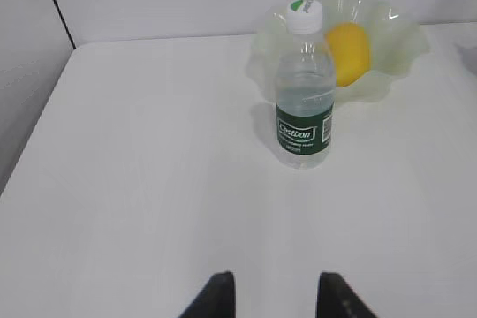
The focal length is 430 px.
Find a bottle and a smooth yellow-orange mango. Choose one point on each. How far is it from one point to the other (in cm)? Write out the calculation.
Bottle: at (305, 82), depth: about 39.9 cm
Smooth yellow-orange mango: at (348, 41), depth: about 53.4 cm
Difference in the image plane: about 10.5 cm
Depth difference = 53.4 - 39.9 = 13.5 cm
Straight-line distance = sqrt(difference in the image plane^2 + depth difference^2) = sqrt(10.5^2 + 13.5^2) = 17.1 cm
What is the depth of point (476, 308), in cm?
36.3
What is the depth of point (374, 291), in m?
0.38
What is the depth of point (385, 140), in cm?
50.1
